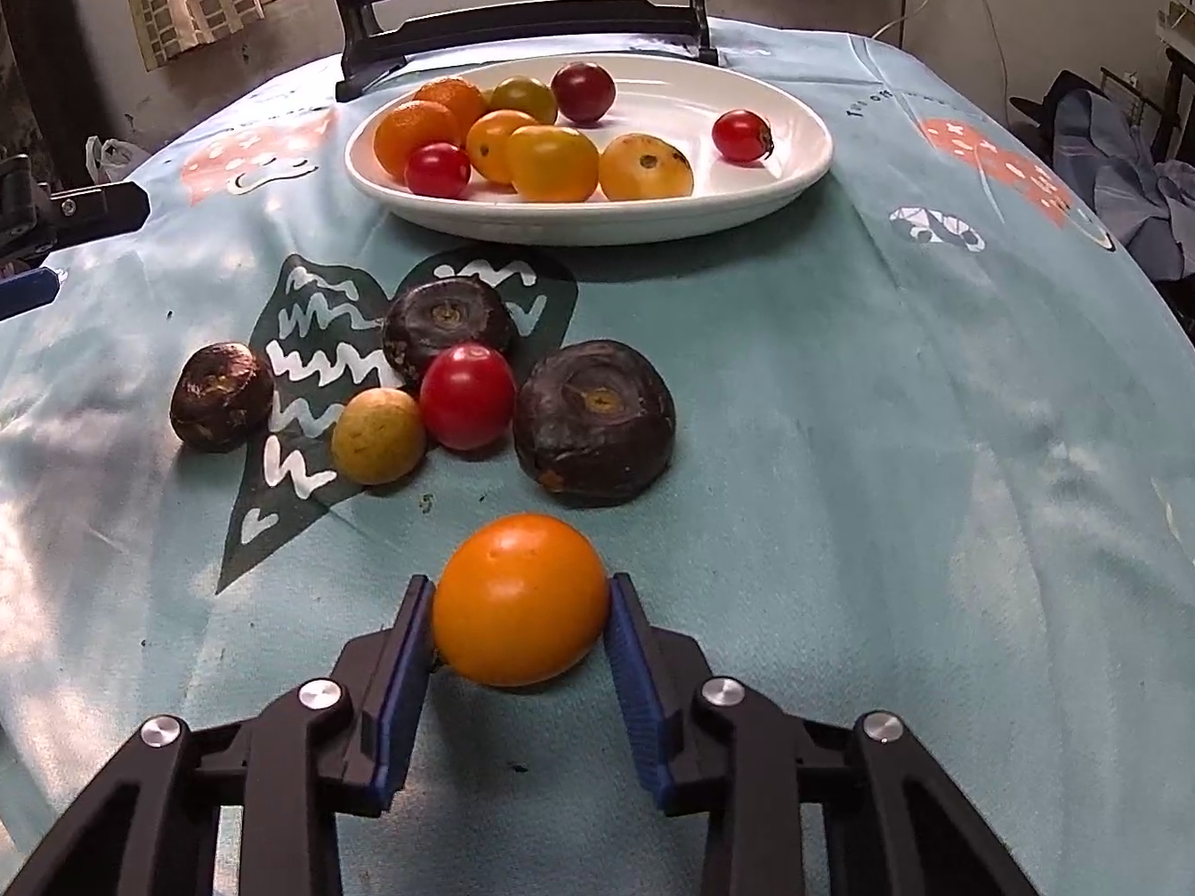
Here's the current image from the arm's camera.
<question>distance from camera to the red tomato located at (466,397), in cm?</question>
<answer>About 14.5 centimetres.</answer>
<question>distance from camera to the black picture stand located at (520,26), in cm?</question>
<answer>About 41.5 centimetres.</answer>
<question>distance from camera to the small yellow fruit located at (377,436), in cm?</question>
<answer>About 14.6 centimetres.</answer>
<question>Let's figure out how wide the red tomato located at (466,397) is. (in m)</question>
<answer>About 0.027 metres.</answer>
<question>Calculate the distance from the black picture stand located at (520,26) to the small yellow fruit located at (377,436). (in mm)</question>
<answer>About 491 millimetres.</answer>
